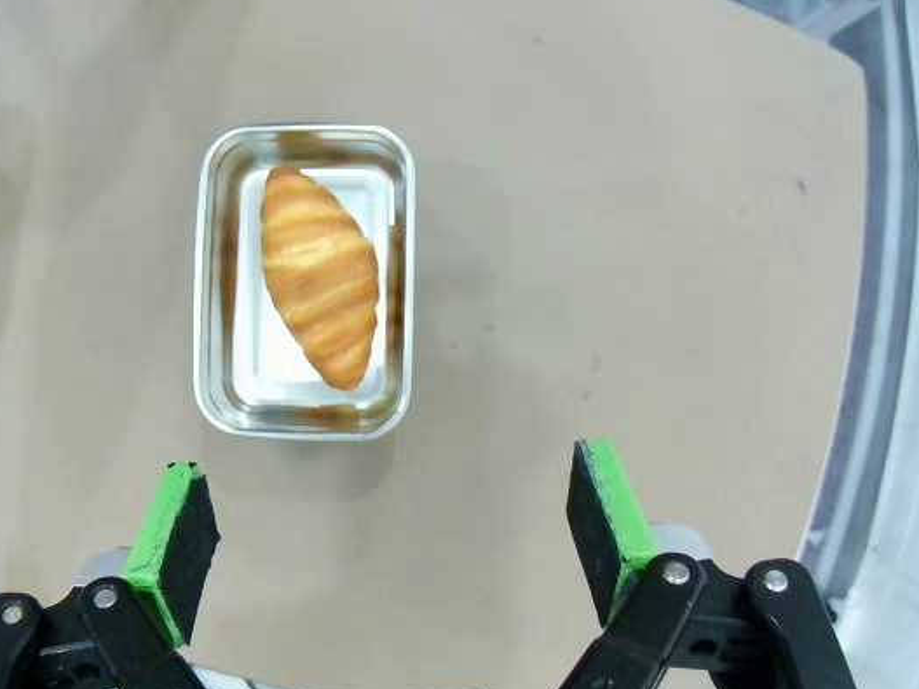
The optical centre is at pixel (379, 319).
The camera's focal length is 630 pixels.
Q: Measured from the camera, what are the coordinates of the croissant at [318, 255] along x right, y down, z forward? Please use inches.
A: [-1.4, -1.5, 14.4]
